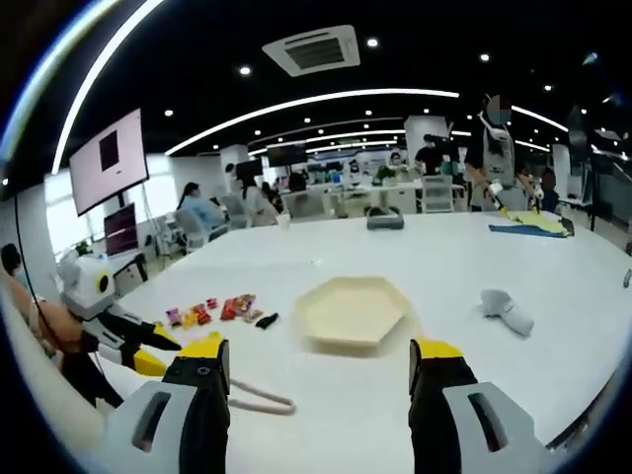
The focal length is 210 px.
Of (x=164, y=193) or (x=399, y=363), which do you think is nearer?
(x=399, y=363)

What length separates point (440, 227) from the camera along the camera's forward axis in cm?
81.7

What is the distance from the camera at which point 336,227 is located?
3.368 feet

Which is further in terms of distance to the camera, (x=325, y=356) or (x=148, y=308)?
(x=148, y=308)

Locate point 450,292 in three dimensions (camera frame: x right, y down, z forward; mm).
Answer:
(286, 104, 384)

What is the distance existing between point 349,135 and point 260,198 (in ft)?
12.673

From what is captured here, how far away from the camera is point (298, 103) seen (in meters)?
3.415

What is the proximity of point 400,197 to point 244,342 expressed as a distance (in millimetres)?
2759

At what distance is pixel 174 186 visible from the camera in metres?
4.516

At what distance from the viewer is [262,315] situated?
418 millimetres

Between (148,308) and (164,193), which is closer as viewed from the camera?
(148,308)

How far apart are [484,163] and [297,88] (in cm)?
349.3

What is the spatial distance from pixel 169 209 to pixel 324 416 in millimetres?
5823

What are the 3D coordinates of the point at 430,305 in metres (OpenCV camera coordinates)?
(0.219, 0.120, 0.362)

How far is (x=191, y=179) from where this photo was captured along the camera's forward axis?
5025mm

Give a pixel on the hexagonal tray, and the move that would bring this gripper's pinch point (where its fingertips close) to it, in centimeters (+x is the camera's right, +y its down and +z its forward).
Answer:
[351, 312], offset (5.0, 7.5, 25.9)

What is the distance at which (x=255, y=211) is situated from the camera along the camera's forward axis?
8.224ft

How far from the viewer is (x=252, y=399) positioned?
0.220m
